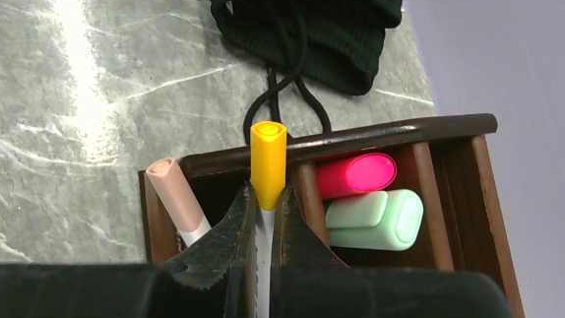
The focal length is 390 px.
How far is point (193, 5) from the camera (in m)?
0.272
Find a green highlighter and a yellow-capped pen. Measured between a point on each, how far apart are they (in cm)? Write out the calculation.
Green highlighter: pixel (378, 220), depth: about 14.2 cm
Yellow-capped pen: pixel (269, 136), depth: about 12.9 cm
Offset across the image: about 5.0 cm
Depth offset = 14.2 - 12.9 = 1.3 cm
Straight-line distance = sqrt(offset across the image^2 + depth offset^2) = sqrt(5.0^2 + 1.3^2) = 5.2 cm
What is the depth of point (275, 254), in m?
0.085
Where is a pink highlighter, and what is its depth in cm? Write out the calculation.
Position in the image: (369, 172)
Edges: (318, 184), (396, 167)
Size in the image = sqrt((396 - 318)^2 + (184 - 167)^2) = 80 px
Actual size: about 3.3 cm
Depth = focal length * actual size / size in the image = 390 * 3.3 / 80 = 16.1 cm
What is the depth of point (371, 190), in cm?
15.5
